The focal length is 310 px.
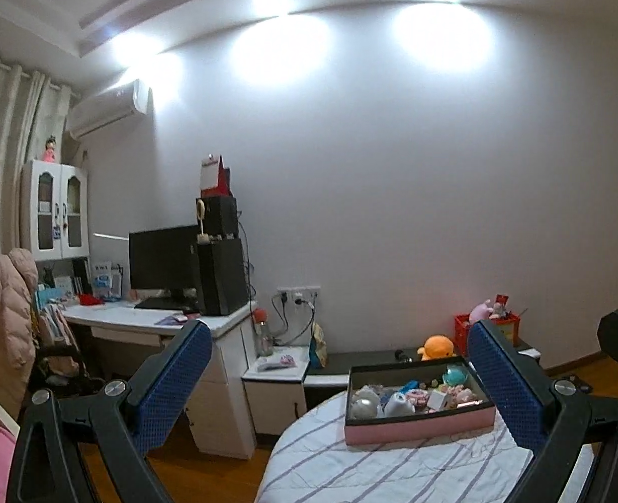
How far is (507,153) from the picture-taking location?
1451mm

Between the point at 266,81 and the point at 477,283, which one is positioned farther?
the point at 266,81

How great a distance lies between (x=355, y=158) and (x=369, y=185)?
0.164 m

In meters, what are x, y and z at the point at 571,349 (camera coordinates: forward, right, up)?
(1.425, 1.703, -0.692)

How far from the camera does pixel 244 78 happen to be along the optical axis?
5.579 ft

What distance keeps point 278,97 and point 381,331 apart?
146.8cm

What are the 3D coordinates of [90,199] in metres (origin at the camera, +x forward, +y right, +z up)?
(2.006, -1.759, 0.378)

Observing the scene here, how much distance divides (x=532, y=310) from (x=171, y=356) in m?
1.975

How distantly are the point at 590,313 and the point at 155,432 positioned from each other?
91.78 inches

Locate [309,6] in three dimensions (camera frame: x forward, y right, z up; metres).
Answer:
(1.574, -0.041, 1.595)

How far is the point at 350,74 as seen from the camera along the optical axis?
158.2 cm

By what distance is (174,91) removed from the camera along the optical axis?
1.805 meters

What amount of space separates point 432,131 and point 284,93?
2.907ft

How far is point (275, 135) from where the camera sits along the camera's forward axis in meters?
1.680

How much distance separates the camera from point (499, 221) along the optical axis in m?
1.490

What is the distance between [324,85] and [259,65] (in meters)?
0.462

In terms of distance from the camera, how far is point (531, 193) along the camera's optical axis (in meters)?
1.439

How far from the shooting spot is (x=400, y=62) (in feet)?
4.995

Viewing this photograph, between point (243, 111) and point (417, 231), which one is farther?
point (243, 111)

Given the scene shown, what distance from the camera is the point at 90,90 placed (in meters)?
2.009
